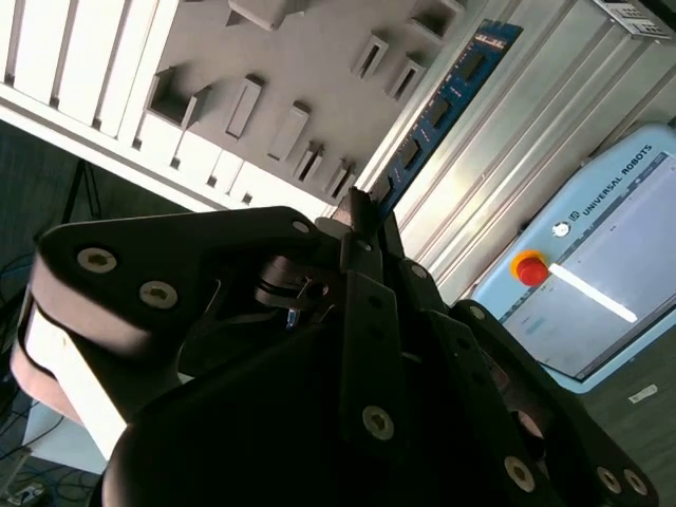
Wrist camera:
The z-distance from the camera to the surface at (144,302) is seven centimetres.
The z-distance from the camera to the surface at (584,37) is thirty-five centimetres.
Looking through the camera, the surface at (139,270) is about eight centimetres away.
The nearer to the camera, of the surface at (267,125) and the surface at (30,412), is the surface at (267,125).
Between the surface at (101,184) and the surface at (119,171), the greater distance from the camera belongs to the surface at (101,184).
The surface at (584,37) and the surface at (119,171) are forty-five centimetres apart.
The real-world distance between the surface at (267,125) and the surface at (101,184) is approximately one hundred twelve centimetres.
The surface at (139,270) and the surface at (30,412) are two hundred thirteen centimetres apart.
